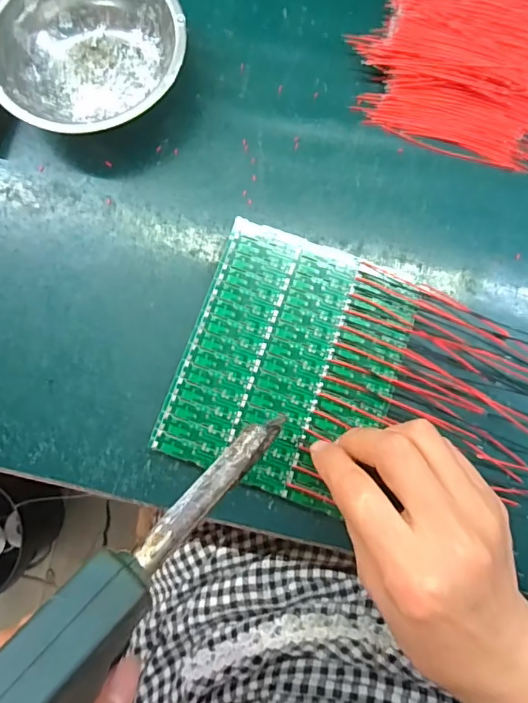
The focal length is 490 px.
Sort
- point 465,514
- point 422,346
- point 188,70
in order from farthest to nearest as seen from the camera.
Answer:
point 188,70 > point 422,346 > point 465,514

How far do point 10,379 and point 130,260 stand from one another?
10.7 centimetres

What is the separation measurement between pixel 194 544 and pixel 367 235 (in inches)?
10.82

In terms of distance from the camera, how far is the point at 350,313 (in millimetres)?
299

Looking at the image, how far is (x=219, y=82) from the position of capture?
32.7 centimetres

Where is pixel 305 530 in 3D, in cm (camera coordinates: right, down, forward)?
(2.5, 10.4, 30.2)

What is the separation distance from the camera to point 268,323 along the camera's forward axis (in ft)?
0.982

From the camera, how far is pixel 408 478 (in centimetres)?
22.5

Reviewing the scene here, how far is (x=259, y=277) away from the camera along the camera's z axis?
303 mm

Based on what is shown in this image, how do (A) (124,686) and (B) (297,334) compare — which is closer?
(A) (124,686)

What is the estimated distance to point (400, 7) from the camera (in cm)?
30.9

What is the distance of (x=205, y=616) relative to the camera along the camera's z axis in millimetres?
368

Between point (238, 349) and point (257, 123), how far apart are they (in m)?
0.161

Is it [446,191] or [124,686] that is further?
[446,191]

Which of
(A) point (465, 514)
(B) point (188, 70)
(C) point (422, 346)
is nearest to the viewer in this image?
(A) point (465, 514)

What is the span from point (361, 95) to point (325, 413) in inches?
8.61

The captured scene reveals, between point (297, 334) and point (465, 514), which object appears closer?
point (465, 514)

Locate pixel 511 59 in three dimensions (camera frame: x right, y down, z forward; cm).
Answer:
(16.5, -19.4, 29.8)

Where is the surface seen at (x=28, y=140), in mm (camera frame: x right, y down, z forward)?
(-164, -148, 327)

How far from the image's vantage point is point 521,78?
11.73 inches

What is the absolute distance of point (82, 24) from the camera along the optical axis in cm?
32.7

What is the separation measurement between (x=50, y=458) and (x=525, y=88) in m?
0.388

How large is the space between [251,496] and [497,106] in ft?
0.988
